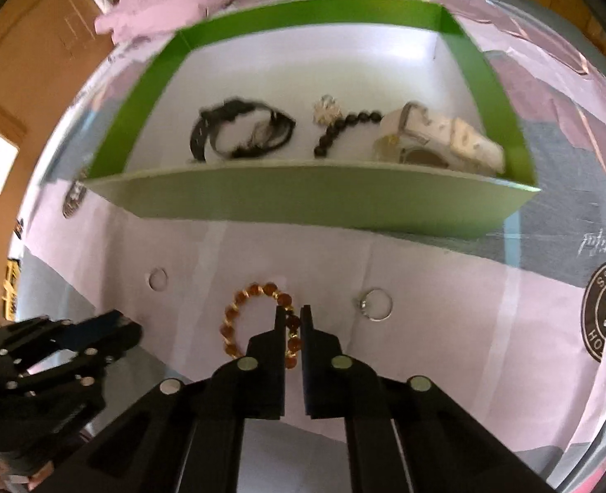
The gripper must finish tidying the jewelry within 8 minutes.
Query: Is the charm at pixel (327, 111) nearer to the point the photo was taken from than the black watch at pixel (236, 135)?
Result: yep
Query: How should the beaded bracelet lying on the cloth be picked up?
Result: Grip it gently by a few beads and lift slowly so the string isn't strained.
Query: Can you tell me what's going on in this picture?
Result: A black gripper reaches toward a reddish-brown beaded bracelet lying between two rings on a patterned cloth, with a green-walled box of accessories behind them.
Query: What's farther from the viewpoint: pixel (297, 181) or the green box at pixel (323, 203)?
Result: green box at pixel (323, 203)
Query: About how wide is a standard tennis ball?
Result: A tennis ball is about 6.7 centimeters across.
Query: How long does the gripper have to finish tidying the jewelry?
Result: It has 8 minutes to finish.
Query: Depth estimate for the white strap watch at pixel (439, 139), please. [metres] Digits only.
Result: 0.102
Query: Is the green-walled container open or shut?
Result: Open
